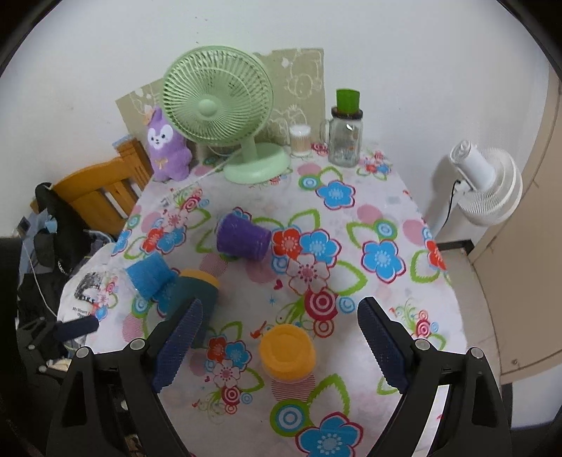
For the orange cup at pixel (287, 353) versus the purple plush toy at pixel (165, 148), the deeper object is the purple plush toy.
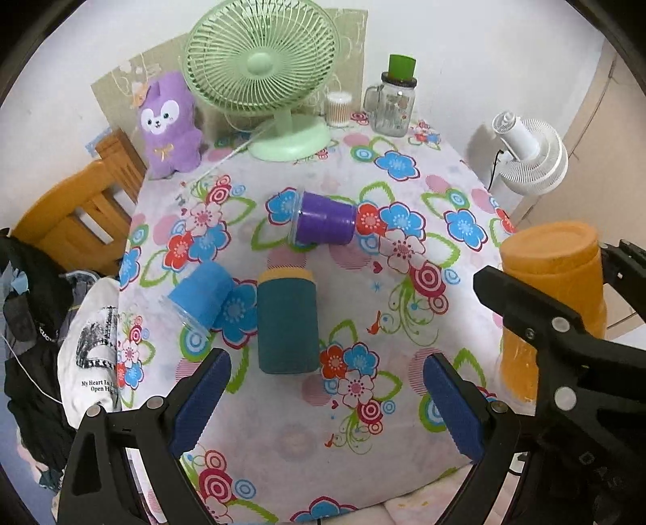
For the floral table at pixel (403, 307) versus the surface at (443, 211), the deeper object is the surface at (443, 211).
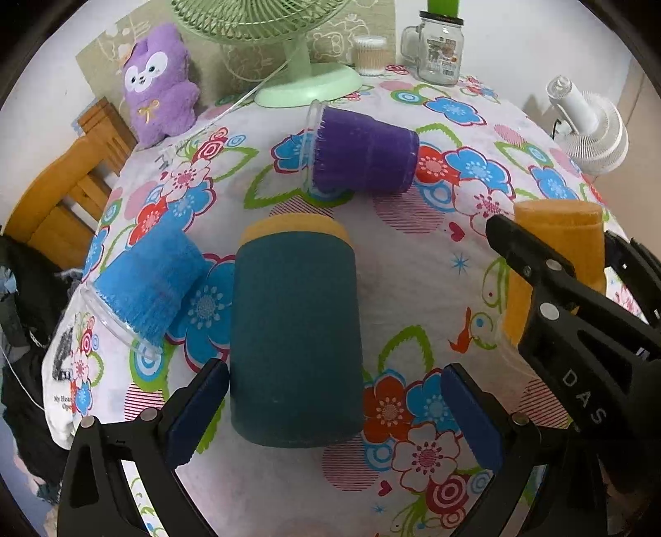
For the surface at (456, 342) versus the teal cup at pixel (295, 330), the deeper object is the surface at (456, 342).
